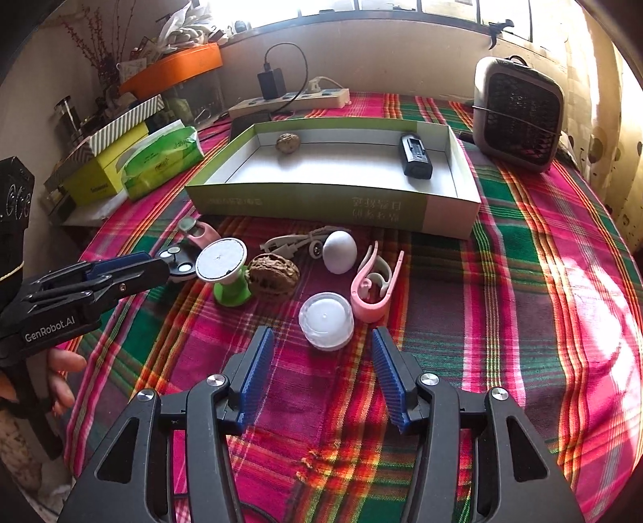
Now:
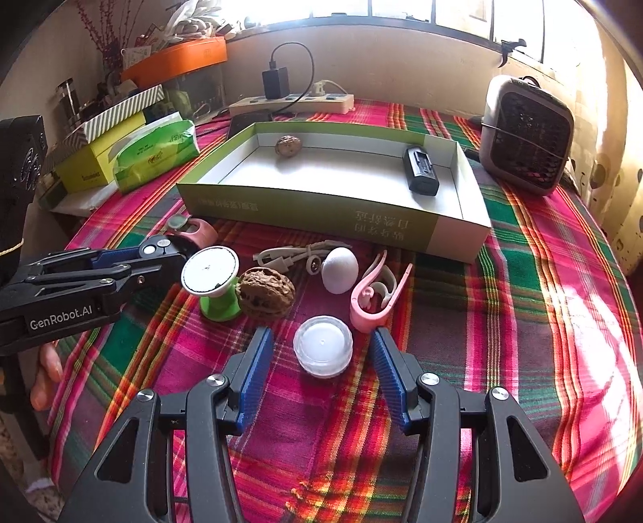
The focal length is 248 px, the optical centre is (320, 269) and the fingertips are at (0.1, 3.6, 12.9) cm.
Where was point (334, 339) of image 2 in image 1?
[336, 314]
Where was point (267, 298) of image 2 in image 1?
[274, 279]
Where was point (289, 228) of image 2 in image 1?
[293, 218]
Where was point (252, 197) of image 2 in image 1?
[256, 193]
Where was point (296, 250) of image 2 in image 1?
[299, 237]
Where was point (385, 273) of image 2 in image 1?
[380, 264]
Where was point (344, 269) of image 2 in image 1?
[343, 251]
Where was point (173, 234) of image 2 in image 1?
[183, 236]
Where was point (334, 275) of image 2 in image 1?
[334, 257]
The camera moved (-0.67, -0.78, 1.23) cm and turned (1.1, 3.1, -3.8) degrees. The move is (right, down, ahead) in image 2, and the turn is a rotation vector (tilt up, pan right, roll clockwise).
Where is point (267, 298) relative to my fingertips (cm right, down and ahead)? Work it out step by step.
Same point in image 1: (274, 279)
Lens distortion: small
Without the rotation = (274, 279) rotated by (-1.1, -3.1, 3.8) degrees = (259, 280)
Disparity in y = 280 - 298 = -18 px
Pixels from centre = 280 - 269 = 11 px
Depth = (focal length * move down - pixels from centre * move ahead) / disparity = (248 * (-0.78) - 11 * 1.23) / (-18) = (-193.44 - 13.53) / (-18) = -206.97 / (-18) = 11.5 cm
Right of the camera = (x - centre x) * depth / focal length = (267 - 320) * 11.5 / 248 = -2.5 cm
Down from the camera = (y - centre y) * depth / focal length = (298 - 269) * 11.5 / 248 = 1.3 cm
From the fingertips = (right, down, depth) - fingertips = (-2.5, 1.3, 11.5) - (0.1, 3.6, 12.9) = (-2.6, -2.3, -1.4) cm
Between the fingers? no
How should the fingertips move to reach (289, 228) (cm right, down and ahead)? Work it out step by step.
Same point in image 1: (293, 218)
Lens distortion: small
Without the rotation = (293, 218) rotated by (-1.1, -3.1, 3.8) degrees = (283, 220)
Disparity in y = 220 - 228 = -8 px, too small to triangulate
Depth by eye ~ 18.0 cm
Right of the camera = (x - centre x) * depth / focal length = (289 - 320) * 18.0 / 248 = -2.2 cm
Down from the camera = (y - centre y) * depth / focal length = (228 - 269) * 18.0 / 248 = -3.0 cm
From the fingertips = (right, down, depth) - fingertips = (-2.2, -3.0, 18.0) - (0.1, 3.6, 12.9) = (-2.3, -6.6, 5.1) cm
Between the fingers? no
